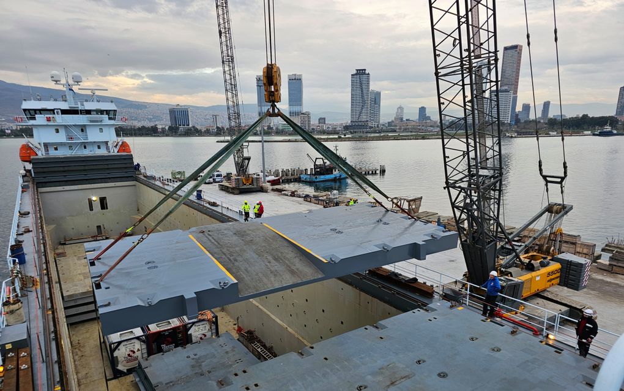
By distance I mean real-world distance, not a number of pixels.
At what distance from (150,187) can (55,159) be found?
878 centimetres

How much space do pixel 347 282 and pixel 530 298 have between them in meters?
7.09

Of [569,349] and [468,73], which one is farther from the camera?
[468,73]

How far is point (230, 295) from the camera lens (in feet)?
24.5

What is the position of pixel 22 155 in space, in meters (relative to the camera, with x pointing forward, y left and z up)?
(33.25, 28.35, 3.86)

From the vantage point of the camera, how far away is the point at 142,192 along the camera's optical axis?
35031mm

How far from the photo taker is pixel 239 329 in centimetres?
1800

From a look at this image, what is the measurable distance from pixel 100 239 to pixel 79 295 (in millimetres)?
15859

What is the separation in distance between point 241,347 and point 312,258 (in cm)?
403

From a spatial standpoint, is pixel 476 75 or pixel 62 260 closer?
pixel 476 75

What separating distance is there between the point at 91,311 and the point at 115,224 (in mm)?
19822

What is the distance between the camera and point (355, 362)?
22.2ft

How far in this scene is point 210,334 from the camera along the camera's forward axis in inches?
580

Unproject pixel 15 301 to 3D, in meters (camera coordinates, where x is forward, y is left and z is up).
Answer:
(9.03, 7.88, -2.81)

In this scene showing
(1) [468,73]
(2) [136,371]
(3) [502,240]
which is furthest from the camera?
(3) [502,240]

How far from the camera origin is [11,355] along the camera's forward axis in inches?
258

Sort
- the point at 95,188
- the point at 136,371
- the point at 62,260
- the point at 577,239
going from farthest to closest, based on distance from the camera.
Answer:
the point at 95,188 > the point at 62,260 > the point at 577,239 > the point at 136,371

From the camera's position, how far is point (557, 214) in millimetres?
16562

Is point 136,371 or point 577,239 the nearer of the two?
point 136,371

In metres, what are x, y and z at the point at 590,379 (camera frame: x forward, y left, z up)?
(6.00, -4.91, -3.25)

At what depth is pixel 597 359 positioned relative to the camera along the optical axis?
6.82 meters

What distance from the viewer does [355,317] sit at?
40.0ft

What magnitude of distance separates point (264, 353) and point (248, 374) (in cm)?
917
